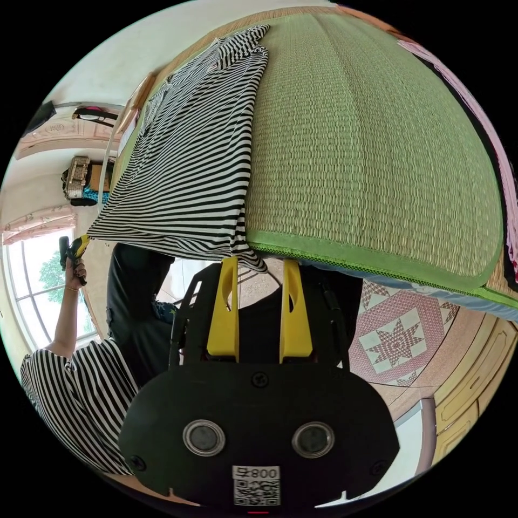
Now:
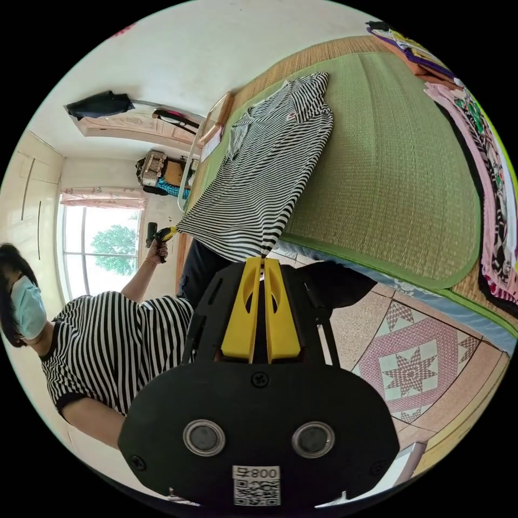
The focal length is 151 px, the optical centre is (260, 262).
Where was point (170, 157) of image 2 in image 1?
[93, 160]
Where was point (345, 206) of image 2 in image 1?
[311, 152]
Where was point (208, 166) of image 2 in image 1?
[123, 158]
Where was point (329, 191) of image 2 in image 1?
[273, 134]
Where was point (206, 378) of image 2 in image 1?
on the gripper
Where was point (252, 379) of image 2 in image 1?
on the gripper
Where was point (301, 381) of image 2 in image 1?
on the gripper
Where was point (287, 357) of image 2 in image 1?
on the gripper
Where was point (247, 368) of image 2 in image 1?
on the gripper
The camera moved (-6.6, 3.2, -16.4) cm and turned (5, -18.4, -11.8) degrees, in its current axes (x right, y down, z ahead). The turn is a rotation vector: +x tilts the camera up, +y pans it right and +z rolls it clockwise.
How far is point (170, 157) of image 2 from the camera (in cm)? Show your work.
In image 1: (93, 160)
Lens distortion: too large to triangulate
Estimated depth: about 212.7 cm
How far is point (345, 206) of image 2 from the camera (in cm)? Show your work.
In image 1: (311, 152)
Lens distortion: too large to triangulate
Estimated depth: about 27.0 cm
